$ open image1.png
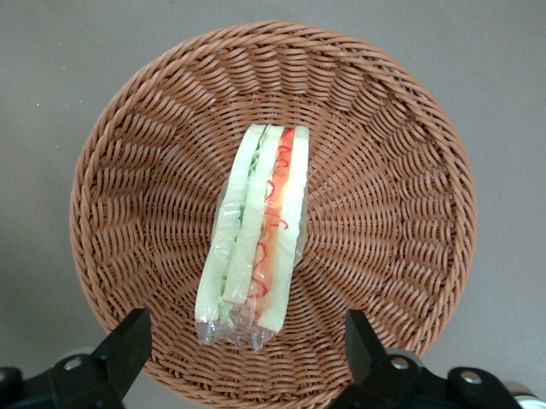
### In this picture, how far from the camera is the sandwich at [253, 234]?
Roughly 7.5 inches from the viewpoint.

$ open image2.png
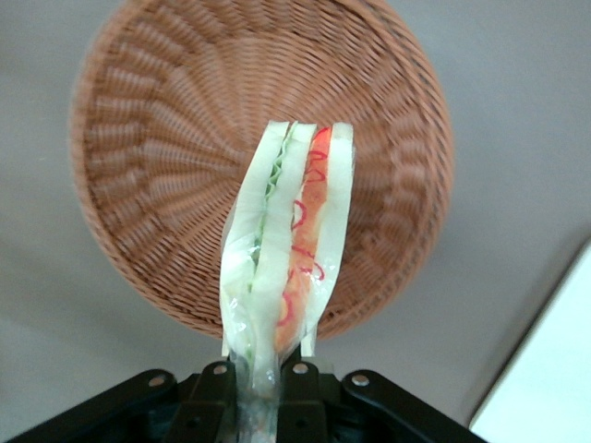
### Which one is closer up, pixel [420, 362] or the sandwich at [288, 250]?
That would be the sandwich at [288, 250].

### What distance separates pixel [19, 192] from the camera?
14.3 inches.

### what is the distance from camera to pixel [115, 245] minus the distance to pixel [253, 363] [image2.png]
Just about 7.1 inches.

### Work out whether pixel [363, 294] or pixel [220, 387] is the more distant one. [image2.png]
Probably pixel [363, 294].

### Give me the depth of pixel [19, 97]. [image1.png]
10.8 inches, roughly.

